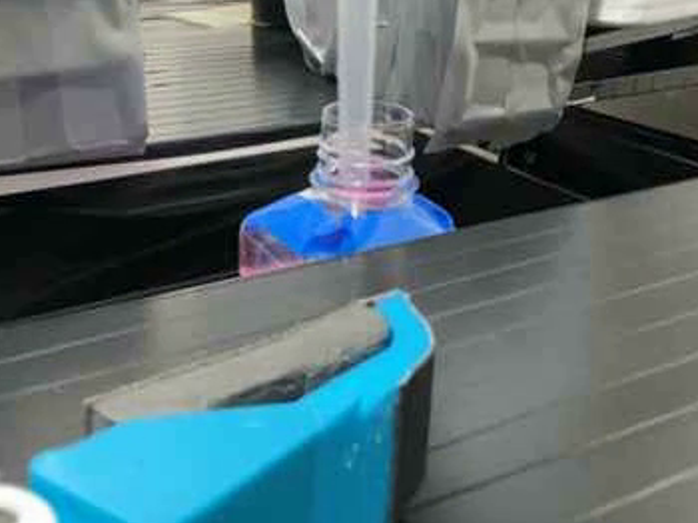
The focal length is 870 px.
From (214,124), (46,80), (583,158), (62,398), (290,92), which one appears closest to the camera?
(62,398)

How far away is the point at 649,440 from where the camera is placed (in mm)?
200

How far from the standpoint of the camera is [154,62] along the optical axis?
21.22 inches

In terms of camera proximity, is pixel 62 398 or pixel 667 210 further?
pixel 667 210

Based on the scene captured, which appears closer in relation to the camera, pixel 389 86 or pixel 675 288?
pixel 675 288

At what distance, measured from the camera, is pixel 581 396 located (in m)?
0.216

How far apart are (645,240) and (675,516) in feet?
0.471

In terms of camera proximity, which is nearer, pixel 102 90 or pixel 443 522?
pixel 443 522

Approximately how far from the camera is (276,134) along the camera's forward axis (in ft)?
1.349

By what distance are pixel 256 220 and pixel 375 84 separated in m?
0.138

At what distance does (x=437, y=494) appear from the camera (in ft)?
0.593

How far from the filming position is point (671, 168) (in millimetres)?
725

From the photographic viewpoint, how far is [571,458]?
0.634 ft

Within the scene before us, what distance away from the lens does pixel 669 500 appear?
18.3cm

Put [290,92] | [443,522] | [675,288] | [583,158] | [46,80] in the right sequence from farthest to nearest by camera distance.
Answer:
[583,158] > [290,92] > [46,80] > [675,288] > [443,522]

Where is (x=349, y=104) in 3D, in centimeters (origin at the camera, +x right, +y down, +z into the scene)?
(0.0, -5.6, 30.6)

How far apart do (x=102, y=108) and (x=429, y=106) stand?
153 millimetres

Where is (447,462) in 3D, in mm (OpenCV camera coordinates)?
(21, 42, 190)

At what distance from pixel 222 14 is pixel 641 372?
22.57 inches

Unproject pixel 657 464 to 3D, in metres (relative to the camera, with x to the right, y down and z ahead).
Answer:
(0.065, 0.043, 0.193)

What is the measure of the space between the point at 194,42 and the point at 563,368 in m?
0.449

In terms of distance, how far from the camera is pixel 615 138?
0.767 metres

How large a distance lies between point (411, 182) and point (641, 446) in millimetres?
146
